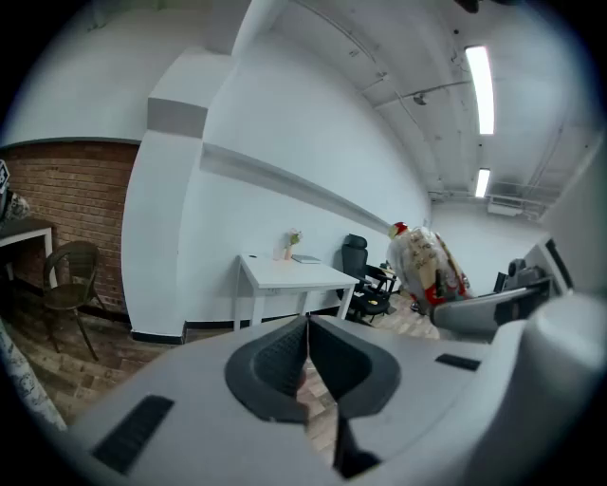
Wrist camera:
Relative to the camera, is the point at [352, 178] nearer than the point at [208, 333]? -> no
The point at [405, 142]: more than 100 cm from the lens or not? -> yes
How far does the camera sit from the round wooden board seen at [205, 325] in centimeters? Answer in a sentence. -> I don't see the round wooden board anywhere in the frame.
